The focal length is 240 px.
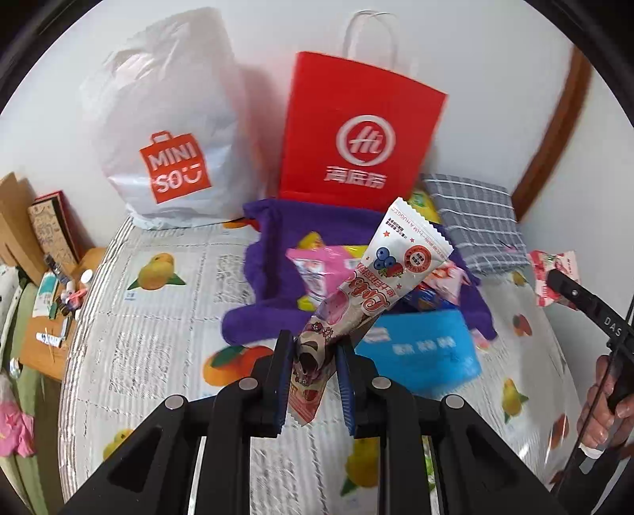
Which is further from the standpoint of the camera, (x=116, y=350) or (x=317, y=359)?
(x=116, y=350)

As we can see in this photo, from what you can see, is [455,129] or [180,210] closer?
[180,210]

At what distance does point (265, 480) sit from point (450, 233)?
1.536ft

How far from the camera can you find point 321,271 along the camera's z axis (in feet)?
0.767

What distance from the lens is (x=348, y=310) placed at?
4.46 inches

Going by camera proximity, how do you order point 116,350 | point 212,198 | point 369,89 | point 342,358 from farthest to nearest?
point 212,198
point 369,89
point 116,350
point 342,358

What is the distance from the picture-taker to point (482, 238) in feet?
1.414

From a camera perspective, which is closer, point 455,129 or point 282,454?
point 282,454

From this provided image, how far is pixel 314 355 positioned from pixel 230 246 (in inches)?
10.49

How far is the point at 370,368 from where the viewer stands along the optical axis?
0.273 feet

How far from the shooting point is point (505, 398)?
23.8 centimetres

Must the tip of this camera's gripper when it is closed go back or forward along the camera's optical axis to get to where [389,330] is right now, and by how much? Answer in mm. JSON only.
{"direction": "forward", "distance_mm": 91}

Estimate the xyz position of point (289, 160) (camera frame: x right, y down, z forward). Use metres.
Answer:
(-0.034, -0.167, 0.327)

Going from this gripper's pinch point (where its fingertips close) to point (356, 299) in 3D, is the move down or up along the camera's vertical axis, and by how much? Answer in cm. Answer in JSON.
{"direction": "up", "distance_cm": 2.3}

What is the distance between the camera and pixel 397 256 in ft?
0.334

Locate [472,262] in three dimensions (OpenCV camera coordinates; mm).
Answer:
(293, -24, 376)

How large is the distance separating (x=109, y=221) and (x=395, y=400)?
0.679 m

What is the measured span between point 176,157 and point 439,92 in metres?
0.381

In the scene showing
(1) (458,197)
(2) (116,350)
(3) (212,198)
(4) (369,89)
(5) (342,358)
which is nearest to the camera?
(5) (342,358)

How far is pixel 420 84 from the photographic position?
0.239 m

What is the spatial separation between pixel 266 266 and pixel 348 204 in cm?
19.4

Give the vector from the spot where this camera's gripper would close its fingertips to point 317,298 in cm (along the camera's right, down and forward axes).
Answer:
(0.6, -1.2, 11.6)

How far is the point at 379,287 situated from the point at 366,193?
0.315 m

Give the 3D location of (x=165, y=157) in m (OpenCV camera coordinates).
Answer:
(-0.193, -0.154, 0.250)

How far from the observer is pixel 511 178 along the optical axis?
485 mm

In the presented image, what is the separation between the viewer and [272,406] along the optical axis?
6.6cm

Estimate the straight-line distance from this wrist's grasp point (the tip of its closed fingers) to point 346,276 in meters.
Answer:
0.110
